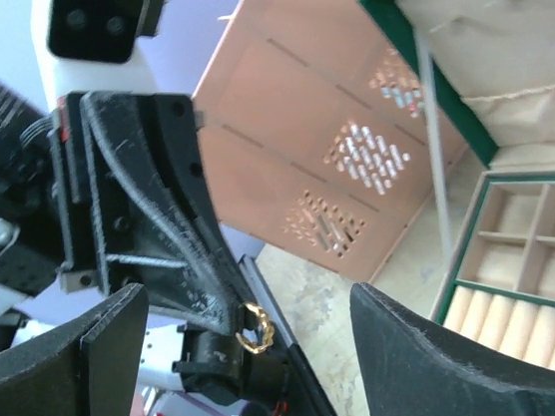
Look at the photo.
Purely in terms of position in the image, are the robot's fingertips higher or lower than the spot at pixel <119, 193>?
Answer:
lower
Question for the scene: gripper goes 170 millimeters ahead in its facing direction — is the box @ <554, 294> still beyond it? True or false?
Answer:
false
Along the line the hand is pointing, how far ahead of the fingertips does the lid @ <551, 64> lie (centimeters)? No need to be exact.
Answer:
16 centimeters
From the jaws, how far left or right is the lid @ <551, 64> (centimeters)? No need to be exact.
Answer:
right 18 centimeters
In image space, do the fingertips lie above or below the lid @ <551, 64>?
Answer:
below
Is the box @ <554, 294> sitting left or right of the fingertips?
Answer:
right
